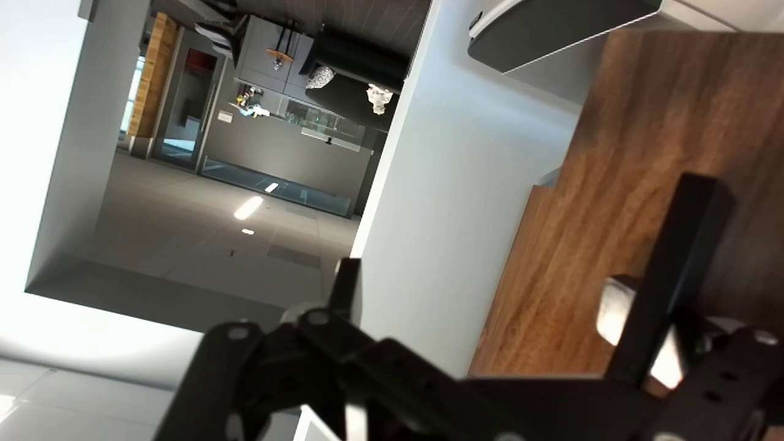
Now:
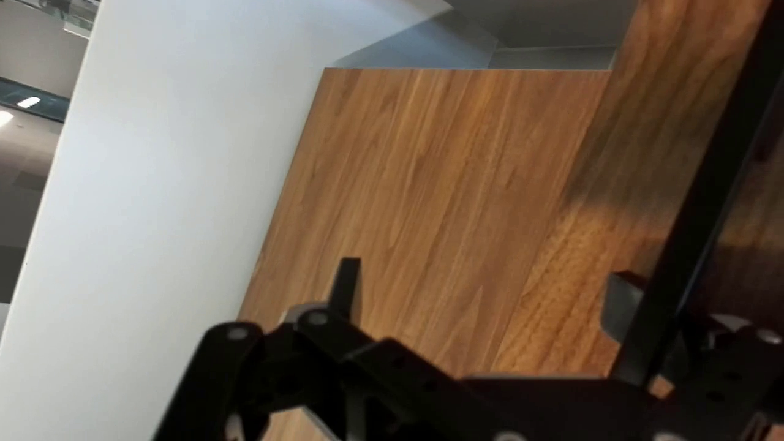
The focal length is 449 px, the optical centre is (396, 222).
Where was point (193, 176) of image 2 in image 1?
[438, 269]
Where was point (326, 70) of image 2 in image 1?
[533, 187]
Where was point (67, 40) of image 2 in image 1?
[301, 139]
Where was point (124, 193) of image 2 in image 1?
[395, 282]
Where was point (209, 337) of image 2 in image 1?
on the gripper
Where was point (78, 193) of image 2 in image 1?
[369, 283]
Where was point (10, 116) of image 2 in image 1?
[261, 200]
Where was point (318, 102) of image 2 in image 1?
[529, 212]
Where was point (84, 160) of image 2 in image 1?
[374, 261]
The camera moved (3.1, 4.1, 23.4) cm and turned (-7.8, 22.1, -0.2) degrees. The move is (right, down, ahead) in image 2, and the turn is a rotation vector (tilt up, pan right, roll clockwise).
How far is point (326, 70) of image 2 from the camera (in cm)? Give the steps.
Match in image 1: (533, 187)
Lens distortion: small
Without the rotation = (533, 187) rotated by (7.8, -22.1, 0.2) degrees = (357, 127)
Disparity in y = 127 - 70 = 57 px
Pixels from centre = 127 - 222 = -95 px
Depth = (focal length * move down - pixels from centre * move ahead) / disparity = (449 * 4.1 - (-95) * 23.4) / 57 = (1840.9 - (-2223)) / 57 = 4063.9 / 57 = 71.3 cm
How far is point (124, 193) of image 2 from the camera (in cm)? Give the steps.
Match in image 1: (395, 282)
Lens distortion: small
Without the rotation = (395, 282) rotated by (7.8, -22.1, 0.2) degrees = (213, 222)
Disparity in x = 213 - 124 = 89 px
Pixels from centre = 213 - 396 = -183 px
Depth = (focal length * move right - pixels from centre * move ahead) / disparity = (449 * 3.1 - (-183) * 23.4) / 89 = (1391.9 - (-4282.2)) / 89 = 5674.1 / 89 = 63.8 cm
